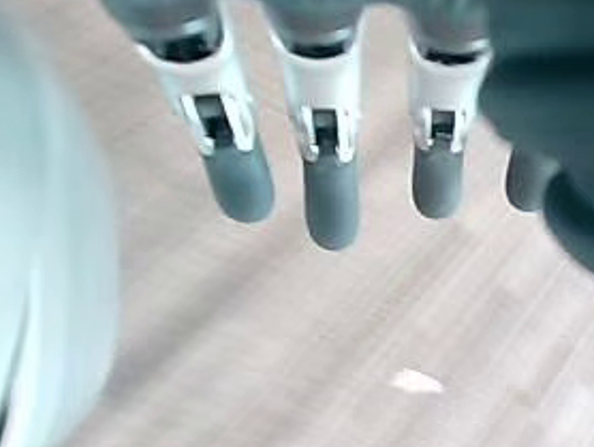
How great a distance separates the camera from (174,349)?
0.635 meters

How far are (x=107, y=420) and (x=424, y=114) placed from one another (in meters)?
0.517

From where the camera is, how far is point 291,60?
0.565ft

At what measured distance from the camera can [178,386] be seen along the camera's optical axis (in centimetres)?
62.8

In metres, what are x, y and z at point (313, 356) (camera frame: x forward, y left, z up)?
(0.691, -0.015, -0.139)

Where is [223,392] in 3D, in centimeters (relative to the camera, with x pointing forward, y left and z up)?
(64.3, 7.2, -16.3)

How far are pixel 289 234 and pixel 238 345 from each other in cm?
13.1

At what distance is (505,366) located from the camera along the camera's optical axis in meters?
0.802

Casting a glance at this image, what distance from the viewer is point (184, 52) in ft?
0.394

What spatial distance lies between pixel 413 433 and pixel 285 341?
0.191 meters

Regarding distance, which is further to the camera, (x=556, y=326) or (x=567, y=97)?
(x=556, y=326)

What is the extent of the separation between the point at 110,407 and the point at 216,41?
0.537 metres

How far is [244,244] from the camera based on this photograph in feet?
2.262

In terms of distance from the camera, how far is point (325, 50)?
0.166 meters

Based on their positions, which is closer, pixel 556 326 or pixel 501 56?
pixel 501 56

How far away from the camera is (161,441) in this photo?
609 mm

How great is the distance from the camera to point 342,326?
715 millimetres

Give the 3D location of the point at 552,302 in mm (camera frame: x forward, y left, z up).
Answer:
(861, -352, -103)

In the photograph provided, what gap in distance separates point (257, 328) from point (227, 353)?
40 mm

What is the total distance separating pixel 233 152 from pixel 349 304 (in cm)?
57.1
